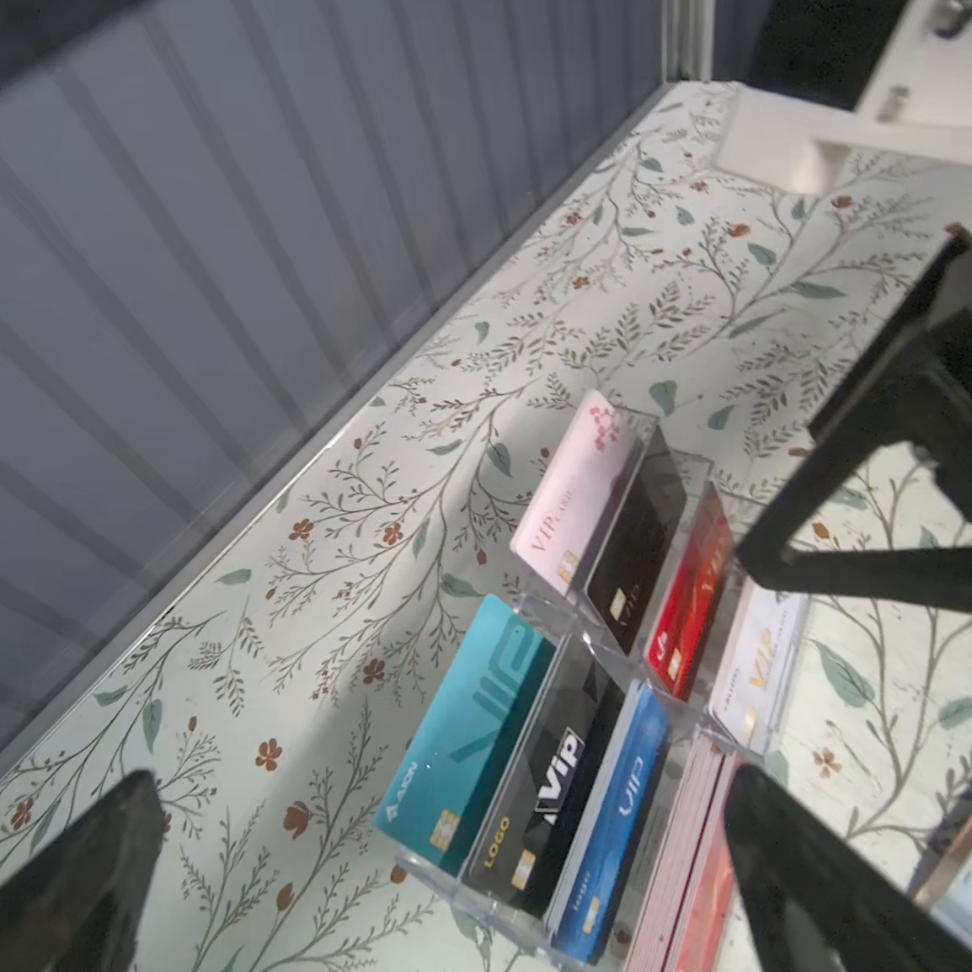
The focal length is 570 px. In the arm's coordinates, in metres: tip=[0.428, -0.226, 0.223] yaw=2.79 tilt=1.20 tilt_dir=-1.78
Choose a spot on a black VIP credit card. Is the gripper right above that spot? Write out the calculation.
Black VIP credit card: at (526, 841)
Spot straight below the gripper: (566, 900)
Offset right in the image ≈ -0.012 m
Offset up in the image ≈ 0.017 m
Image right, in the arm's axes = (cos(yaw), sin(yaw)) = (cos(2.79), sin(2.79)) = (-0.939, 0.344)
Image up, in the arm's axes = (-sin(yaw), cos(yaw)) = (-0.344, -0.939)
Move = offset right × image right + offset up × image up = -0.012 × (-0.939, 0.344) + 0.017 × (-0.344, -0.939) = (0.005, -0.020) m
Goal = tip + move = (0.428, -0.226) + (0.005, -0.020) = (0.433, -0.246) m
Distance to move = √(0.005² + (-0.020)²) = 0.021 m
Lined up (within 0.02 m)? 0.021 ≥ 0.02, so no
